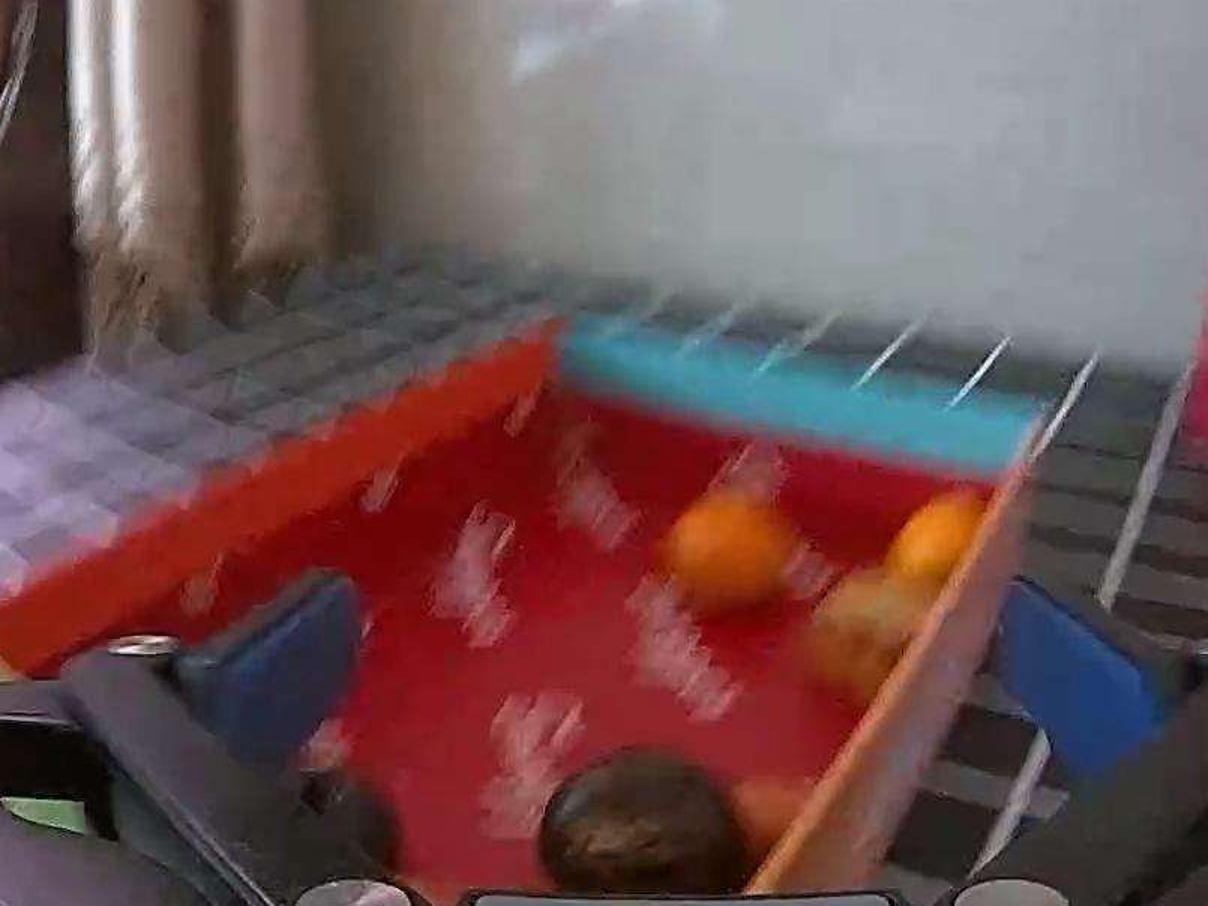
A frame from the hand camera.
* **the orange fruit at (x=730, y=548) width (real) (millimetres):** 36
